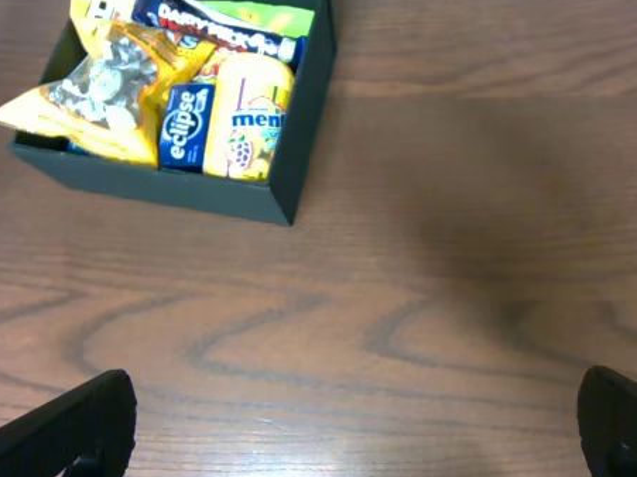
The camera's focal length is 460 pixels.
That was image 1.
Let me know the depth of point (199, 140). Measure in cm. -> 34.3
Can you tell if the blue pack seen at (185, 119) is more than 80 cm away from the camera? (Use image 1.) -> no
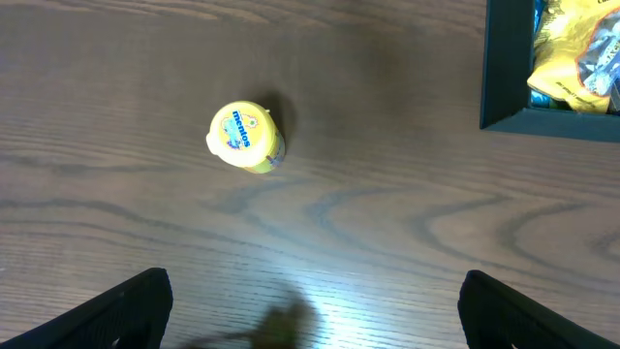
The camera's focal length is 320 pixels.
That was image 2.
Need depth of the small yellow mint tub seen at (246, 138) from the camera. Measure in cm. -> 26.2
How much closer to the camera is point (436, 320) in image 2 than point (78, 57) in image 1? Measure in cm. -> 5.7
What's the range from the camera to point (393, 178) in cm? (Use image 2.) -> 34.5
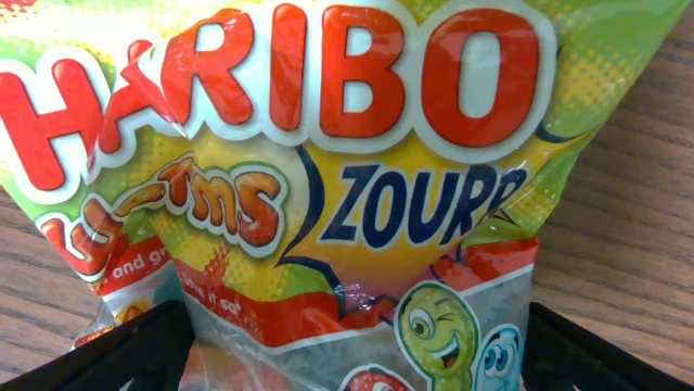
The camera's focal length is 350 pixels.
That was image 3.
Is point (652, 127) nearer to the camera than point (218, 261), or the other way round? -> point (218, 261)
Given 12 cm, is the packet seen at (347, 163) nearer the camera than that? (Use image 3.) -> yes
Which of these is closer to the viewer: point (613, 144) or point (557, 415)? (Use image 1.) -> point (557, 415)
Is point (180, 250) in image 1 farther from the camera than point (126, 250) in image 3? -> yes
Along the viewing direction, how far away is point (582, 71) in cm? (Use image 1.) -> 38.6
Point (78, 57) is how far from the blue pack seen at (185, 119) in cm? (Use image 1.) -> 11.9
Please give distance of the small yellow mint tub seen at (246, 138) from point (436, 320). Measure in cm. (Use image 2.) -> 27.0
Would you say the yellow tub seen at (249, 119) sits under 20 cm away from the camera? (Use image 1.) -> no
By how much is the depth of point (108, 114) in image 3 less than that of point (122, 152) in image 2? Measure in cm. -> 29.4
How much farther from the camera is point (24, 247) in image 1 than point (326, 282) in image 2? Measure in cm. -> 6.0
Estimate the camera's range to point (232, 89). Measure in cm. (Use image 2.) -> 36.3
